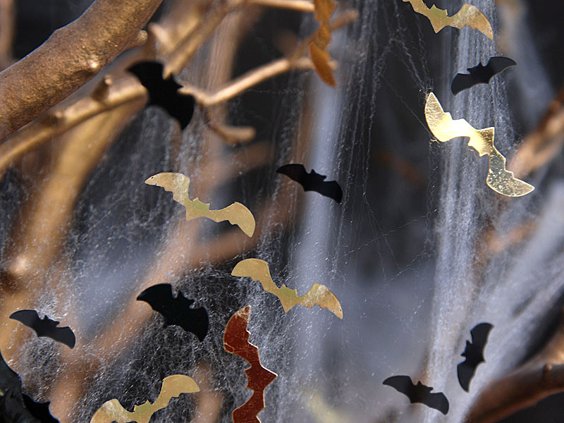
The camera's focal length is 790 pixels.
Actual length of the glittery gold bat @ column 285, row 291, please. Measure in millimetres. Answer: 31 mm
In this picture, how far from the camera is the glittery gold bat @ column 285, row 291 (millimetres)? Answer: 213 mm
